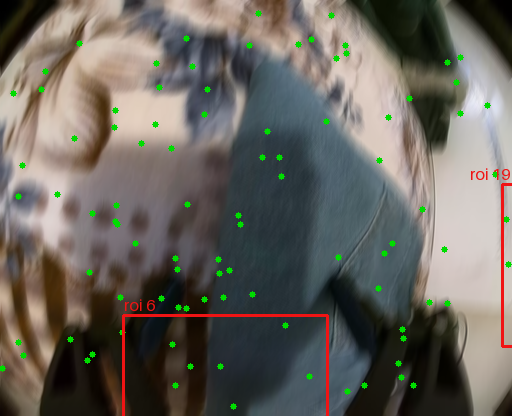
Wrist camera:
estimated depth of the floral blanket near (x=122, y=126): 0.095 meters
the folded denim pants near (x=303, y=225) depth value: 0.105 meters
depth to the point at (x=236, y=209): 0.110 meters
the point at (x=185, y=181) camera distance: 0.117 meters
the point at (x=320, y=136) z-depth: 0.115 meters
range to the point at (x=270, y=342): 0.093 meters
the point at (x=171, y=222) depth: 0.112 meters
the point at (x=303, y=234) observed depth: 0.105 meters
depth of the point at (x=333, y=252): 0.117 meters
